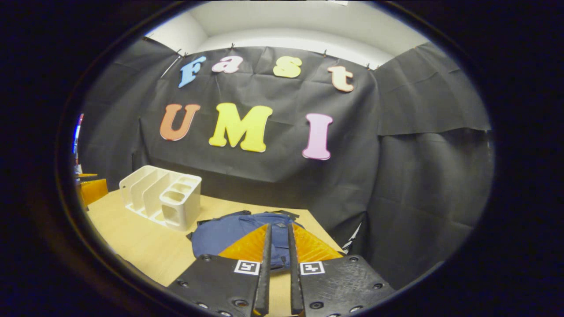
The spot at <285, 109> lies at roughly seven hundred ninety-six millimetres from the camera.
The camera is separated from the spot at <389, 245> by five hundred twenty millimetres.
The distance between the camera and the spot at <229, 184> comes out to eight hundred fourteen millimetres.
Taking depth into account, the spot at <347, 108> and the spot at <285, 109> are three hundred eighty-five millimetres apart.
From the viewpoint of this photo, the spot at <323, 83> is seven hundred seventy millimetres away.
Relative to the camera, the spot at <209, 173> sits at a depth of seven hundred ninety-two millimetres.
